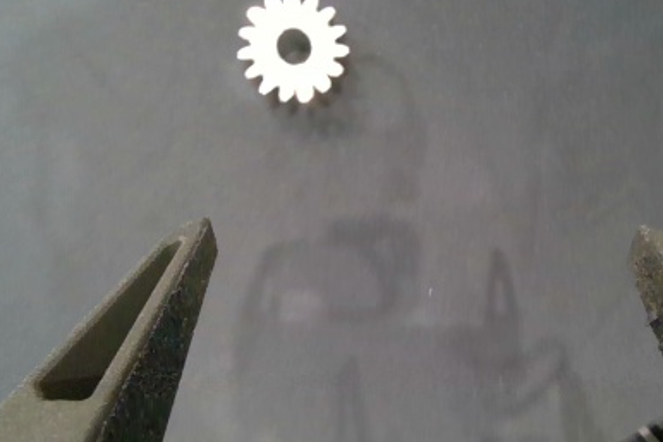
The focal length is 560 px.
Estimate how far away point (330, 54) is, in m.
0.221
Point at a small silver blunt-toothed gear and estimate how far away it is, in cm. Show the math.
Pixel: (294, 50)
Opposite edges: (244, 47), (346, 47)
Size in pixels = 346 - 244 = 102 px
Real size ≈ 4.0 cm
Depth = focal length * real size / size in pixels = 560 * 4.0 / 102 = 22.0 cm
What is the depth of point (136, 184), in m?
0.242
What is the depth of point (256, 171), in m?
0.246
